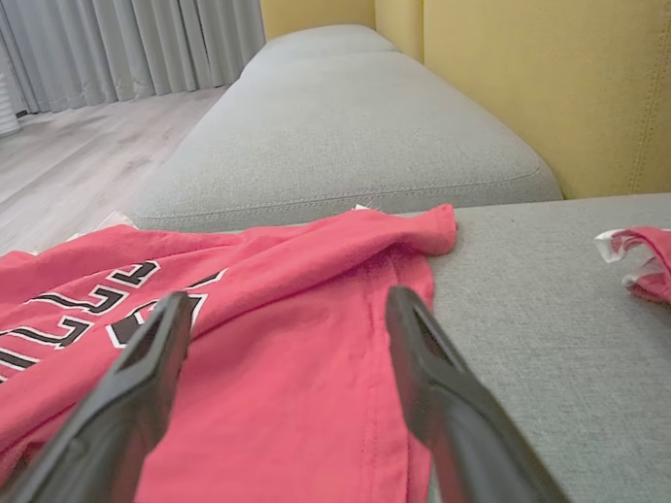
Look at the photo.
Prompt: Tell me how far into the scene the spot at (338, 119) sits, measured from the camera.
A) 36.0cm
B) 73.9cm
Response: B)

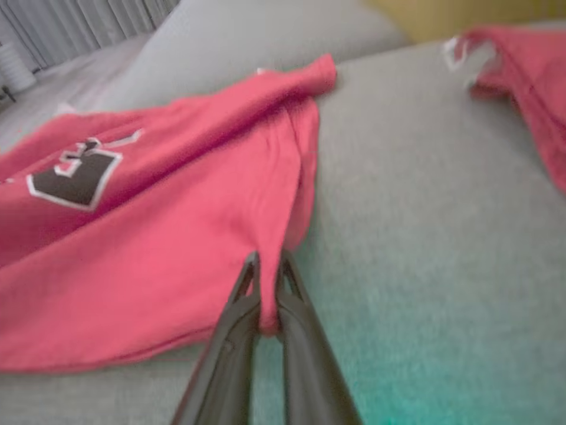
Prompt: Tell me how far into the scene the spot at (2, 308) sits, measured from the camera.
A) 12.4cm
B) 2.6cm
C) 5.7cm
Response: A)

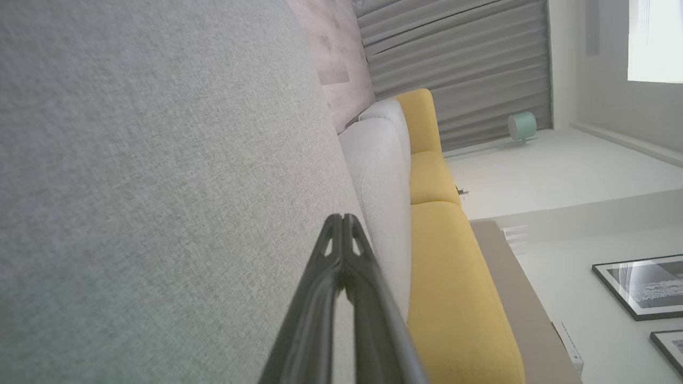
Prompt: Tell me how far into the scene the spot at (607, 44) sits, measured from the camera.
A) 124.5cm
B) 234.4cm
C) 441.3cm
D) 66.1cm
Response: B)

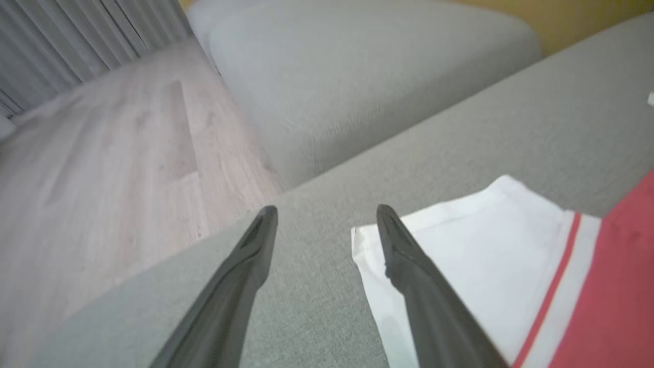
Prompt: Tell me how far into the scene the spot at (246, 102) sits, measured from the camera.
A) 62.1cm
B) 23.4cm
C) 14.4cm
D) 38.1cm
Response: A)

